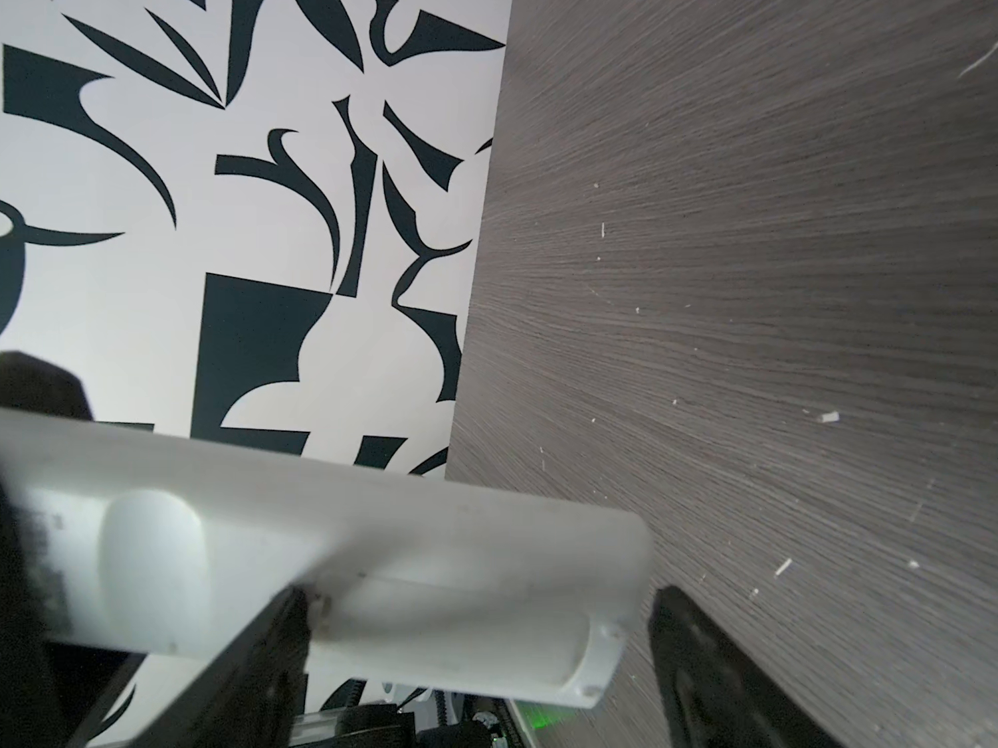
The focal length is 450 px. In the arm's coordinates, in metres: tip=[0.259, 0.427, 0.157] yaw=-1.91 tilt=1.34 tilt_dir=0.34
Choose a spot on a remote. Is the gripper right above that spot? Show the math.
Remote: pixel (356, 537)
Going straight down, the gripper lands at: (476, 607)
Error right in the image ≈ 0.000 m
Error up in the image ≈ 0.013 m
Image right, in the arm's axes = (cos(yaw), sin(yaw)) = (cos(-1.91), sin(-1.91)) = (-0.333, -0.943)
Image up, in the arm's axes = (-sin(yaw), cos(yaw)) = (0.943, -0.333)
Move = error right * image right + error up * image up = 0.000 * (-0.333, -0.943) + 0.013 * (0.943, -0.333) = (0.012, -0.004) m
Target = tip + move = (0.259, 0.427) + (0.012, -0.004) = (0.271, 0.423) m
Distance to move = sqrt(0.012^2 + (-0.004)^2) = 0.013 m
Lined up (within 0.02 m)? 0.013 < 0.02, so yes
